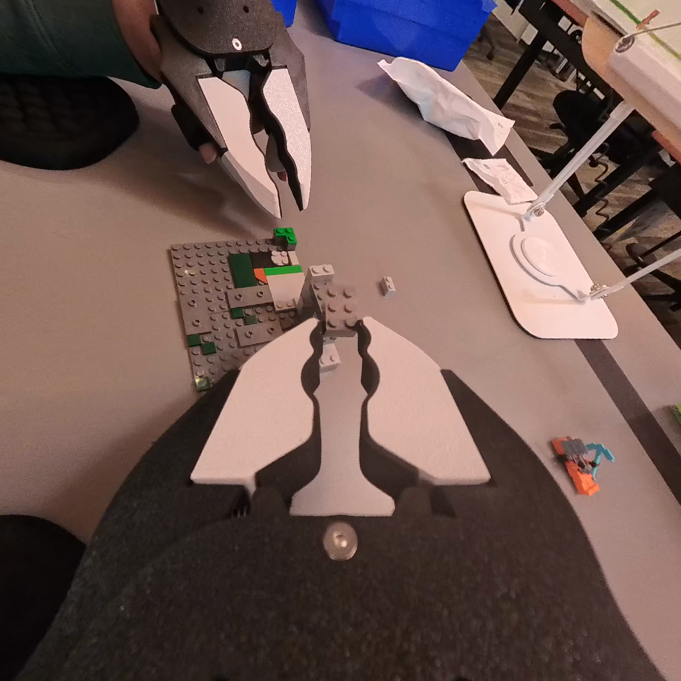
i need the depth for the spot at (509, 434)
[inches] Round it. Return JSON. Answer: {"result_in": 3}
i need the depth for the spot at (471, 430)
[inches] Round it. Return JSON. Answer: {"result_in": 3}
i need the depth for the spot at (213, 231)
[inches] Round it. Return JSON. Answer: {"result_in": 10}
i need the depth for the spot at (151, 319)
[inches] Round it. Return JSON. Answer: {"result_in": 8}
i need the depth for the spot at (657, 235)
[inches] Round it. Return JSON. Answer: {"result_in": 91}
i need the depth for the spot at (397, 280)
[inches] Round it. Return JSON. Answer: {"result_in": 11}
